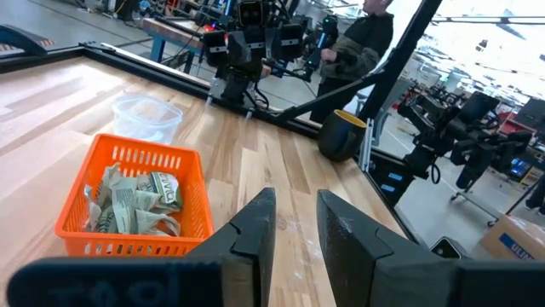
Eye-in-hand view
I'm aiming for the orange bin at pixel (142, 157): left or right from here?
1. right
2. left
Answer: 2
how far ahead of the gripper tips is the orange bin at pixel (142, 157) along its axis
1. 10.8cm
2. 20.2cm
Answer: 2
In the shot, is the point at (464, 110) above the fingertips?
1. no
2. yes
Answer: 2
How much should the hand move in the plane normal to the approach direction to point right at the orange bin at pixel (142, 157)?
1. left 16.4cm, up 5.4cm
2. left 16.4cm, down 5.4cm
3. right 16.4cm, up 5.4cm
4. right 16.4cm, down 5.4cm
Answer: 2
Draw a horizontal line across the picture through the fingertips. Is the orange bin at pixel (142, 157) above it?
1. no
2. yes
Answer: 2
